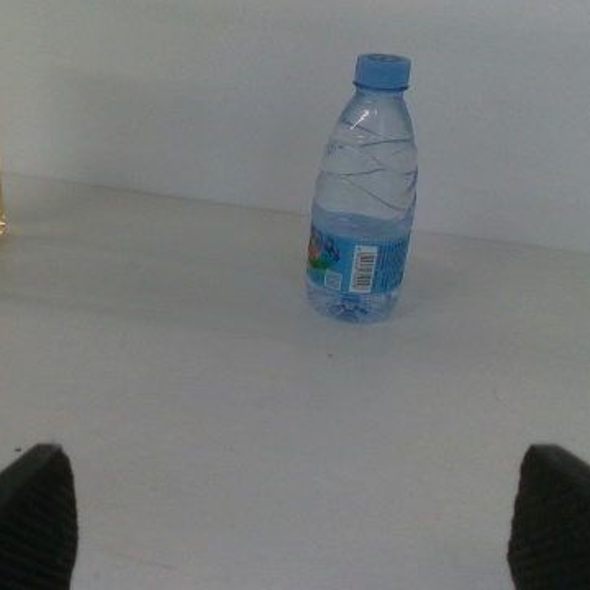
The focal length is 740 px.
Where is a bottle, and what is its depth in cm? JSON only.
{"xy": [364, 202], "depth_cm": 45.4}
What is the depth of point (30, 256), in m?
0.547
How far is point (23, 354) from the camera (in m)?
0.437
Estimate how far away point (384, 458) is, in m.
0.381
